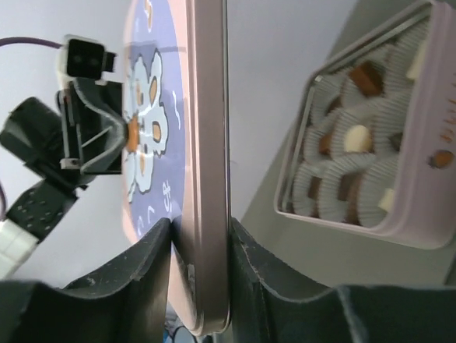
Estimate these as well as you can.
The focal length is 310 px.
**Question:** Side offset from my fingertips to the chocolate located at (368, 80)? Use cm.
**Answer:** 17.3 cm right

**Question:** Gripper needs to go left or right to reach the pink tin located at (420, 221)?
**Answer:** right

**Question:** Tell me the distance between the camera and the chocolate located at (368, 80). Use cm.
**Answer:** roughly 31.4 cm

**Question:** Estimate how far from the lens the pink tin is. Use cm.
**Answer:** roughly 22.5 cm

